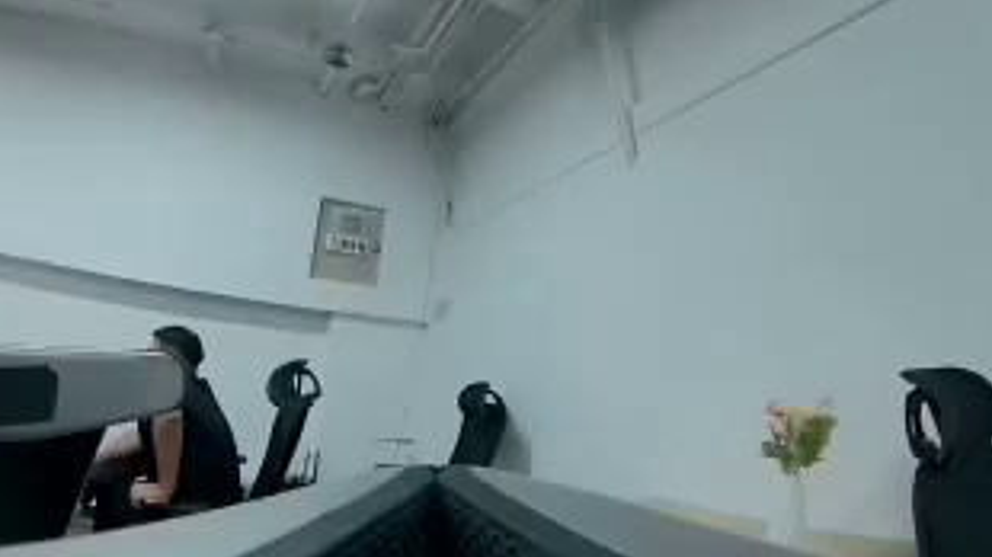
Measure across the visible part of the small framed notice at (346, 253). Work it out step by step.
Physical span ~ 53.7 cm
Edges: (343, 283), (353, 204)
Span in pixels = sqrt((353 - 343)**2 + (283 - 204)**2) = 80 px
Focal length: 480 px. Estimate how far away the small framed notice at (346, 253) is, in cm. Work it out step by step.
Depth = focal length * physical span / span in pixels = 480 * 53.7 / 80 = 322.2 cm
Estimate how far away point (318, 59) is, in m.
2.92
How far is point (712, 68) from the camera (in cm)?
156.1
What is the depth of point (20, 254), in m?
2.29
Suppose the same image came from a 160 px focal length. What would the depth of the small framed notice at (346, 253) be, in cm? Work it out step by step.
Depth = focal length * physical span / span in pixels = 160 * 53.7 / 80 = 107.4 cm
